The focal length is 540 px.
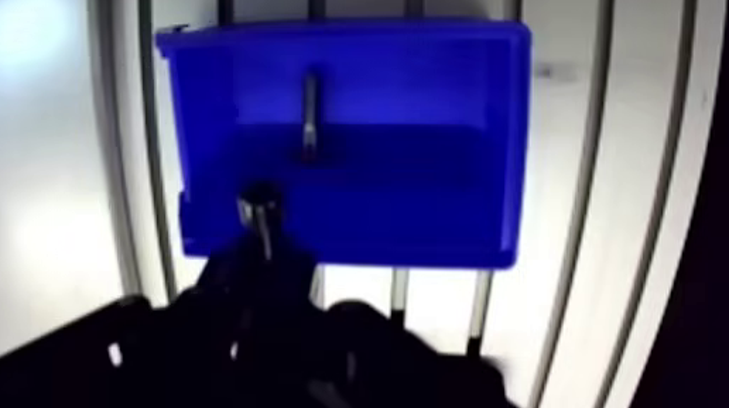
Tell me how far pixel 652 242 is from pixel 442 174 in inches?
5.64

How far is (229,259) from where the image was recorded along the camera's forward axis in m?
0.16

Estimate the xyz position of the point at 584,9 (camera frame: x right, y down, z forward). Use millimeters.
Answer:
(113, -100, 249)

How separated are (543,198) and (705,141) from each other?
105 mm

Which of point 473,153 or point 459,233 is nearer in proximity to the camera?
point 459,233

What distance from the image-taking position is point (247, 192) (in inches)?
6.63

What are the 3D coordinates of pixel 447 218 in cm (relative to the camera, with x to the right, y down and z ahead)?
(3.7, 0.6, 24.5)

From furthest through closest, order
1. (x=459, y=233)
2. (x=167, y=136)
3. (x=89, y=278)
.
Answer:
(x=89, y=278) → (x=167, y=136) → (x=459, y=233)

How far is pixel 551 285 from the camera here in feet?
1.01

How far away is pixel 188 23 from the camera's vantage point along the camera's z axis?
0.897ft

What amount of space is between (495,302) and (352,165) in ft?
0.40

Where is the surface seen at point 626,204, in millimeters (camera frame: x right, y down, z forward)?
(150, 0, 285)

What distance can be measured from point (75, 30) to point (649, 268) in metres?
0.37

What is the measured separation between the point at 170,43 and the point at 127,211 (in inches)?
5.86

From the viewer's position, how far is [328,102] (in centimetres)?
28.0

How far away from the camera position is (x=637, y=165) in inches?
10.86

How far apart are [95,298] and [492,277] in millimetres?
265

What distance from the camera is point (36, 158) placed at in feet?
1.00

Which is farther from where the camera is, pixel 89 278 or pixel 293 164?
pixel 89 278

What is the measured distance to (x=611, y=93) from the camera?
264 mm

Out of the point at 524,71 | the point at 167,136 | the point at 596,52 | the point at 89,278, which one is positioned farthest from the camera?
the point at 89,278

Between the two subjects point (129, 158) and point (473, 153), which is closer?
point (473, 153)

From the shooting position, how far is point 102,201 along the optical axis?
1.019 feet
